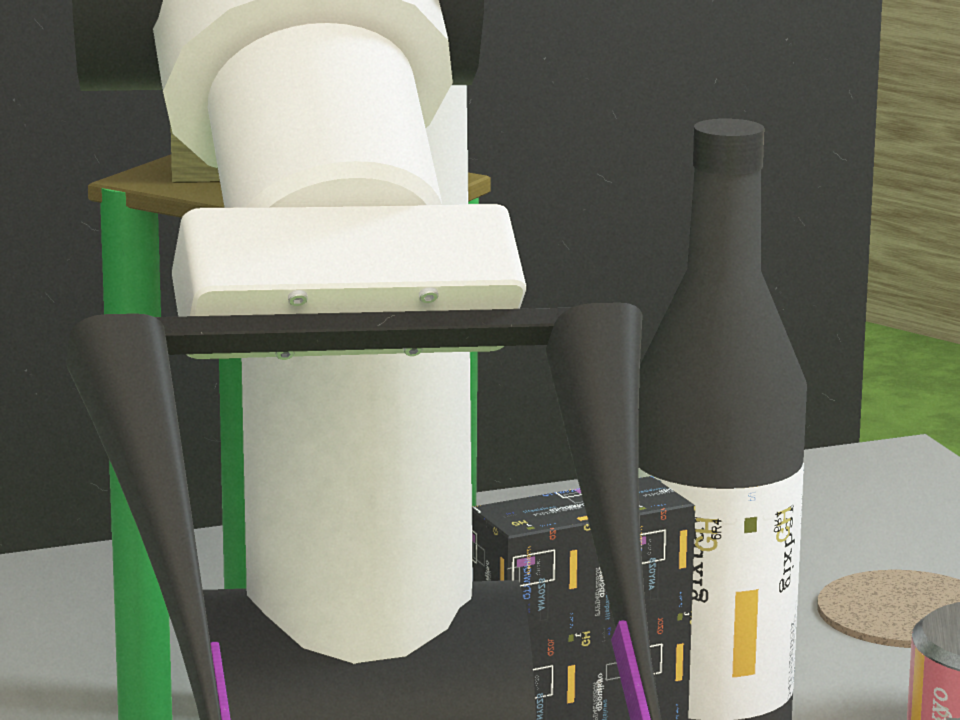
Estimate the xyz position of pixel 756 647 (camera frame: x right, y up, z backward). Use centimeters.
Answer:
(12.2, -12.7, -131.5)

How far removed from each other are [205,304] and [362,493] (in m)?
0.26

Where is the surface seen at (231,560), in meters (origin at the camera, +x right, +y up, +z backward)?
(-0.116, -0.093, -1.388)

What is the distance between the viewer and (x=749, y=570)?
130.1cm

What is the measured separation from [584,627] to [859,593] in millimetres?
375

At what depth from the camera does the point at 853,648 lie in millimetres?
1494

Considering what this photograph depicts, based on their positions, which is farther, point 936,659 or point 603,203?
point 603,203

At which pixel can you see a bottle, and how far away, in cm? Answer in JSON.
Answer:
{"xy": [731, 437], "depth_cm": 127.9}

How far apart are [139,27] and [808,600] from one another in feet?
2.66

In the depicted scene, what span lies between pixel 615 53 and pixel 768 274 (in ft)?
0.59

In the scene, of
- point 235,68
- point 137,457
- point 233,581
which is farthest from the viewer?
point 233,581

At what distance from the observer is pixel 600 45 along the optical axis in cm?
175.0

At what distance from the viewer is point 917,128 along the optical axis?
4.70 meters

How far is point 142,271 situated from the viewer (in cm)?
126.8

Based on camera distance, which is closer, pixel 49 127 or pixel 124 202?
pixel 124 202

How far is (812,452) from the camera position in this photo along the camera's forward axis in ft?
5.77

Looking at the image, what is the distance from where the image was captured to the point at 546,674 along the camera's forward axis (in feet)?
3.96

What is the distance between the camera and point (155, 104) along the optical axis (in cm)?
166.4
